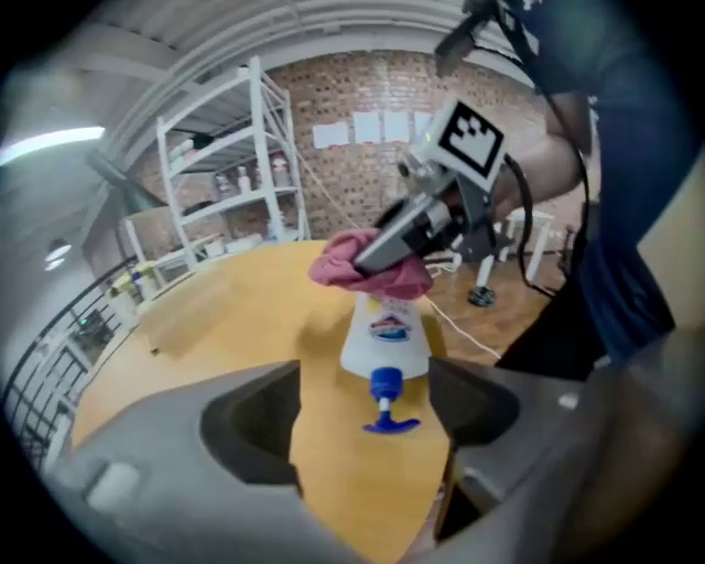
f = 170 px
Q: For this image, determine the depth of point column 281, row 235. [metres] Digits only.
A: 1.062
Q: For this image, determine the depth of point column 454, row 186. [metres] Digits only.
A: 0.103
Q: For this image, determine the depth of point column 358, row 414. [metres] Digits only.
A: 0.141
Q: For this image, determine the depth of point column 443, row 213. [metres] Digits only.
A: 0.119
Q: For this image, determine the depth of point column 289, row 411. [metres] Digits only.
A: 0.063
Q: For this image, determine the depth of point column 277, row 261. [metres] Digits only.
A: 0.517
